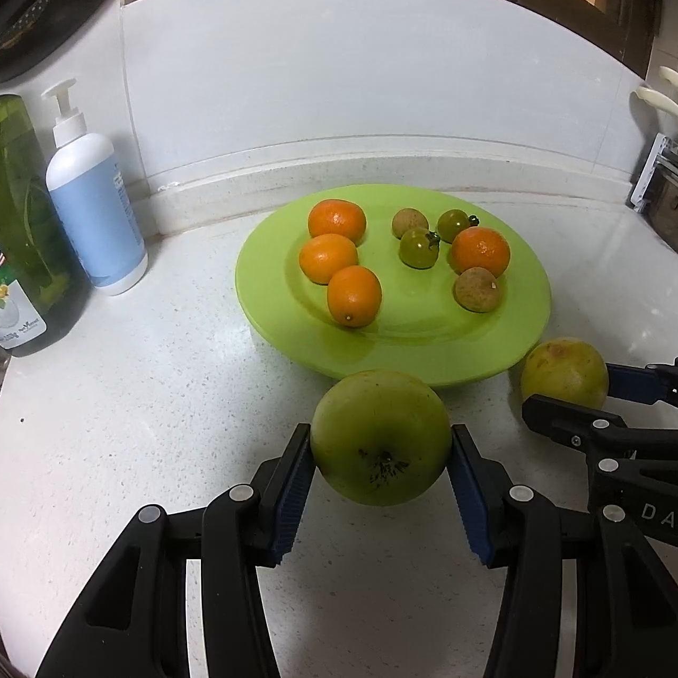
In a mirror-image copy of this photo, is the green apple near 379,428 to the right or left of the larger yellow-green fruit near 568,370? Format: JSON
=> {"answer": "right"}
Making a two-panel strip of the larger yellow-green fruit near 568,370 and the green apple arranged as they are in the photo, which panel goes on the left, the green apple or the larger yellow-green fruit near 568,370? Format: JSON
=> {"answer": "the green apple"}
